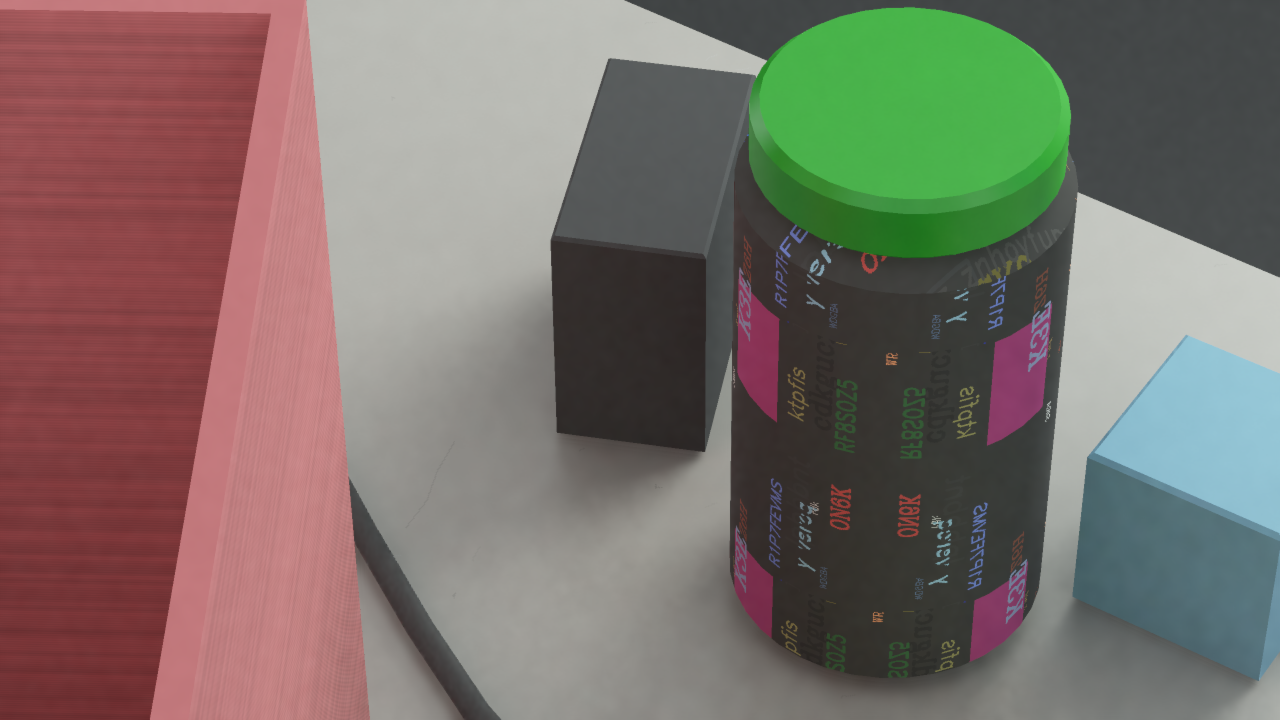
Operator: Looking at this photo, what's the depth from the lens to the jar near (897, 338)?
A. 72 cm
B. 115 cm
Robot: A
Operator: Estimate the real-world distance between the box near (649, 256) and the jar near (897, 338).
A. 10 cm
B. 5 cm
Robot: A
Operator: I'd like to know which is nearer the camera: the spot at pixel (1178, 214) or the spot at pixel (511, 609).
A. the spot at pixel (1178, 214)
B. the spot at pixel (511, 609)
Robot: B
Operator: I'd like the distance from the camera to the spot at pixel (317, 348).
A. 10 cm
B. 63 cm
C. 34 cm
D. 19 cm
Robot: B
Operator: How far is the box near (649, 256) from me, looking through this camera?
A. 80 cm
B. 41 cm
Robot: A
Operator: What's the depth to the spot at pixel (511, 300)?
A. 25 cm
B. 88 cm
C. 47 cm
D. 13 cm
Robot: B
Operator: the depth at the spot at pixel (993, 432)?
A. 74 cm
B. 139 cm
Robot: A
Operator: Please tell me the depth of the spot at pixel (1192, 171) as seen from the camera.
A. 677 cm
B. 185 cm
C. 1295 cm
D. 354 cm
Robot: B
